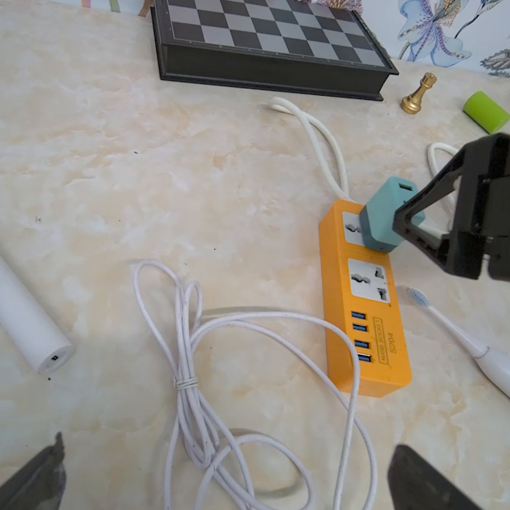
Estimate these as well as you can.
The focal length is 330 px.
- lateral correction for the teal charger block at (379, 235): right
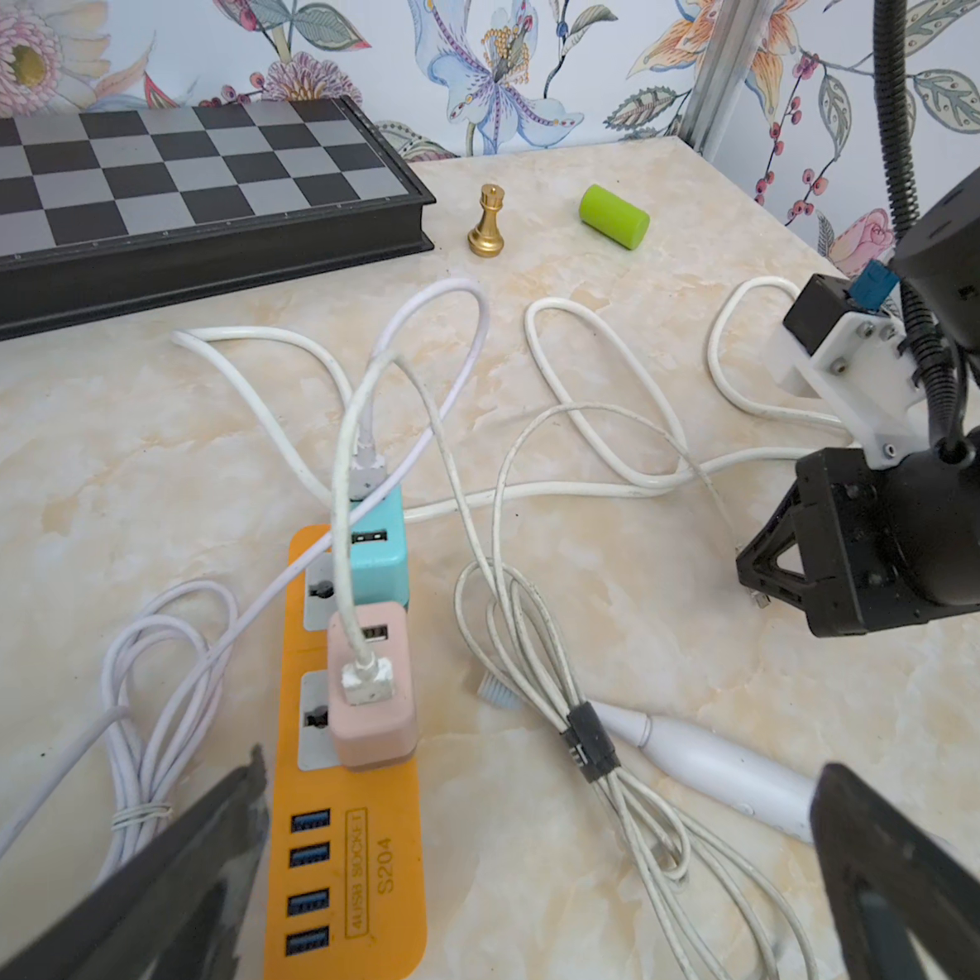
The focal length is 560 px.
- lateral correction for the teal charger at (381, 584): left
